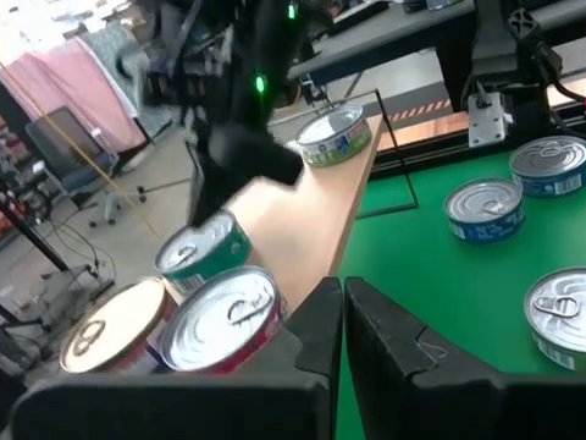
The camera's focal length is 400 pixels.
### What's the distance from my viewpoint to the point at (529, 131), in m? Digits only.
0.545

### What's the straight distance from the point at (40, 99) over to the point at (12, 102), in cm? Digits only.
24.5

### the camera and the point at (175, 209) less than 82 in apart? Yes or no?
No

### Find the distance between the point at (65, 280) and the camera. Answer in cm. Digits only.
302.6

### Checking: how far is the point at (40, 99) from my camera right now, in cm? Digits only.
417.3

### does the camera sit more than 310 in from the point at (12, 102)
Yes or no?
No

